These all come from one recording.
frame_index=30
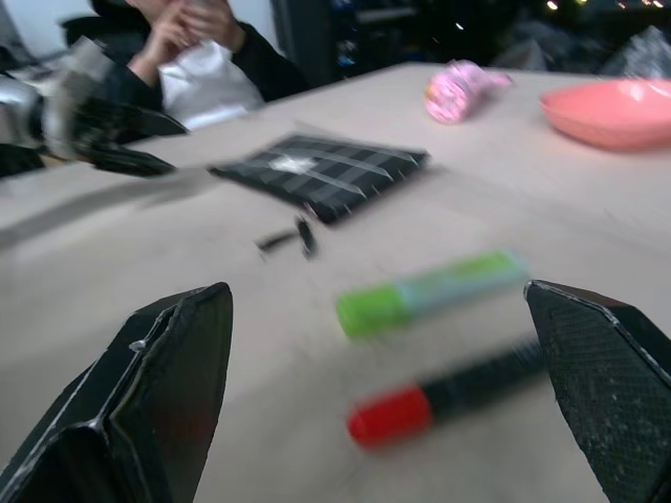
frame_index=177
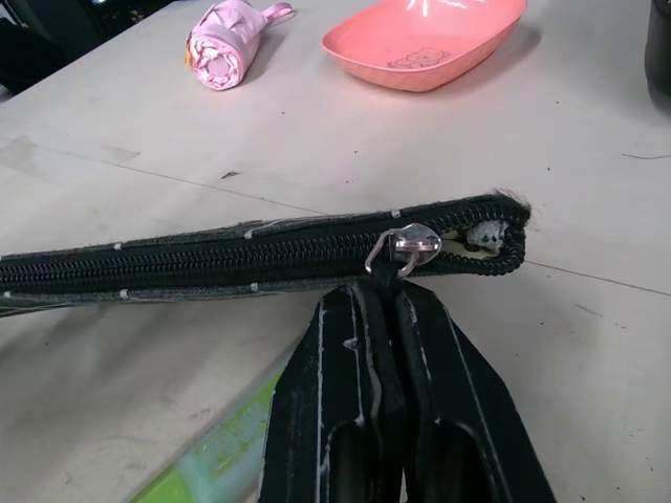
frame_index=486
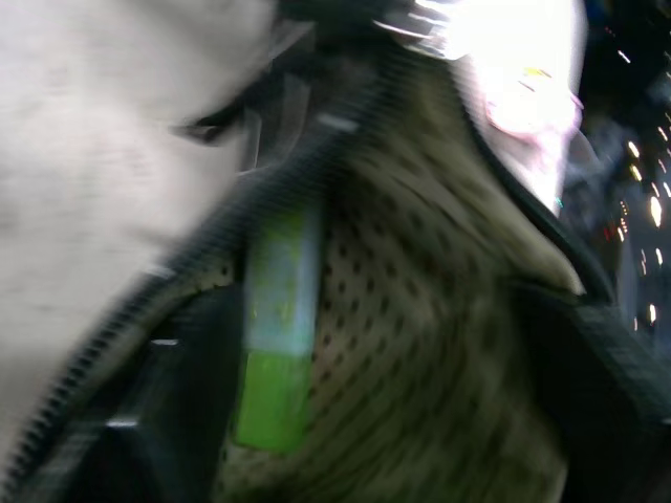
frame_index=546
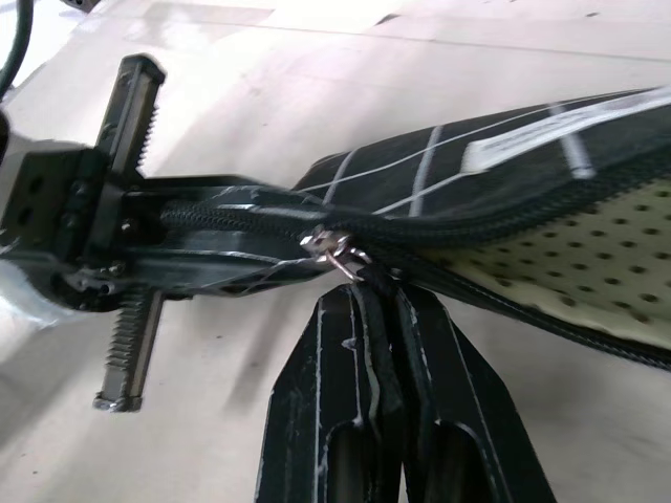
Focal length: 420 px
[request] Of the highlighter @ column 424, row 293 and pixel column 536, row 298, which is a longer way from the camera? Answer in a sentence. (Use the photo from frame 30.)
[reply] Depth comparison of the highlighter @ column 424, row 293 and pixel column 536, row 298: the farther is the highlighter @ column 424, row 293.
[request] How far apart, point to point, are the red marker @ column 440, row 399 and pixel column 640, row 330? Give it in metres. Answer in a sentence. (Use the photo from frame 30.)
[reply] A straight line from the red marker @ column 440, row 399 to pixel column 640, row 330 would be 0.118 meters long.
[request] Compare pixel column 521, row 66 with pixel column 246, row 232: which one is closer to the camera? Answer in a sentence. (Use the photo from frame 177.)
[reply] Out of pixel column 521, row 66 and pixel column 246, row 232, closest to the camera is pixel column 246, row 232.
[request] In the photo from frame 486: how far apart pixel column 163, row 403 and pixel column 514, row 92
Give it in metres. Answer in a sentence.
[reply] A string stretched from pixel column 163, row 403 to pixel column 514, row 92 would measure 0.374 meters.
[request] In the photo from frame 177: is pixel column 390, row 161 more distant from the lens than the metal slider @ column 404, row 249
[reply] Yes
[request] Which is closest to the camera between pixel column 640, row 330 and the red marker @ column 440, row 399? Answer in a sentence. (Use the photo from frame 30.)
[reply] In the comparison between pixel column 640, row 330 and the red marker @ column 440, row 399, the closer to the camera is pixel column 640, row 330.
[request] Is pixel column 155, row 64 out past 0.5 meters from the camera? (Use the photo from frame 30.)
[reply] Yes
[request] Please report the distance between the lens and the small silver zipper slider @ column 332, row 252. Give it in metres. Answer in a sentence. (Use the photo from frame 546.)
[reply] The estimated depth of the small silver zipper slider @ column 332, row 252 from the camera is 0.086 meters.
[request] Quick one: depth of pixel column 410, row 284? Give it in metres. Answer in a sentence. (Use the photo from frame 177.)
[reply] The range from the camera to pixel column 410, row 284 is 0.088 meters.
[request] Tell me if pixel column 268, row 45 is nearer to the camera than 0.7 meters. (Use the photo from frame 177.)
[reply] Yes
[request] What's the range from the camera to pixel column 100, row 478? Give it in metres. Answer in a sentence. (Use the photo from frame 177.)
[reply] The picture puts pixel column 100, row 478 at a depth of 0.168 meters.
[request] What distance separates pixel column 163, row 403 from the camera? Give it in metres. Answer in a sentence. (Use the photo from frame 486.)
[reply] The range from the camera to pixel column 163, row 403 is 0.059 meters.
